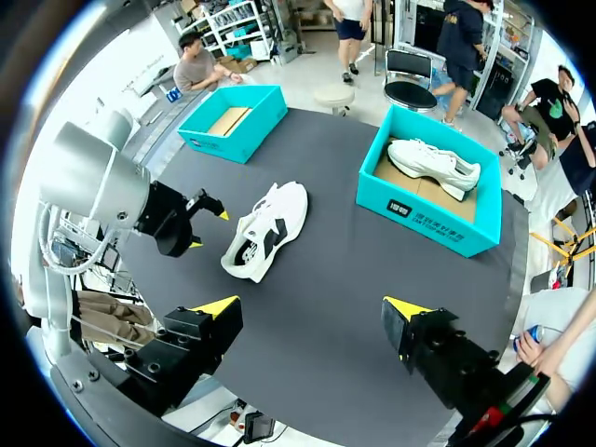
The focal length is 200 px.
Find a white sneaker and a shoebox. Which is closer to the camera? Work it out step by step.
White sneaker: pixel (274, 223), depth ≈ 45.3 cm
Shoebox: pixel (467, 225), depth ≈ 32.1 cm
Comparison: 32.1 < 45.3
Closer: shoebox
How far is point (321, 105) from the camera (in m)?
1.25
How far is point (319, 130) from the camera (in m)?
0.63
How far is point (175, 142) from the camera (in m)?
0.80
